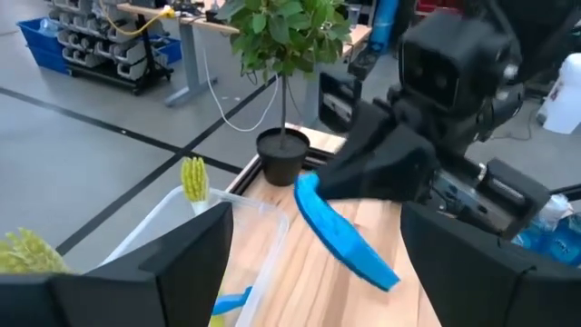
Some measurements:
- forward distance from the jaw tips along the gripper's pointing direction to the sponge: 4 cm
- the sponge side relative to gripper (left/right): right
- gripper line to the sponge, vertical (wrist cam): down: 3 cm
